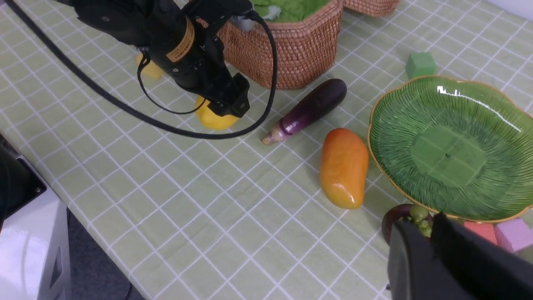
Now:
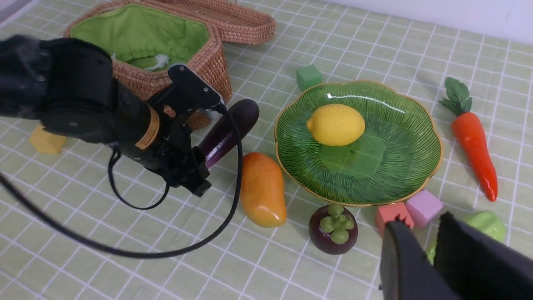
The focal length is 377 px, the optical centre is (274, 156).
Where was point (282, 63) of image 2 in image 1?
[394, 43]
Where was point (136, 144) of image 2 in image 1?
moved
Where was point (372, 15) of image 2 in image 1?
[506, 15]
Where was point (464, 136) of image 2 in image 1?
out of view
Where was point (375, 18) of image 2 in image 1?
[509, 18]
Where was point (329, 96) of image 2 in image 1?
[438, 90]
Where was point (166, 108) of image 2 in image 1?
moved
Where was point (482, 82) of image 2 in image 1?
out of view
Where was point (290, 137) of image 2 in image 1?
[385, 123]
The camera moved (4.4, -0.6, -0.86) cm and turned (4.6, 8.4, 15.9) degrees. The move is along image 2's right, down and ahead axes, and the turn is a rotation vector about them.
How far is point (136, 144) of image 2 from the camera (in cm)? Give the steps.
Same point in image 1: it moved, so can't triangulate
Estimated depth ≈ 38.0 cm
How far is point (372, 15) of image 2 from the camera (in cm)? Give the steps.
Same point in image 1: (506, 15)
Lens distortion: small
With the camera's turn undone = (506, 15) rotated by (-4.6, -8.4, -15.9) degrees = (393, 11)
Parallax in x = 393 - 372 = 21 px
Pixels from centre = 393 - 274 = 119 px
Depth = (focal length * move right - pixels from centre * move ahead) / parallax = (377 * 4.4 - 119 * (-0.86)) / 21 = (1658.8 - (-102.34)) / 21 = 1761.14 / 21 = 83.9 cm
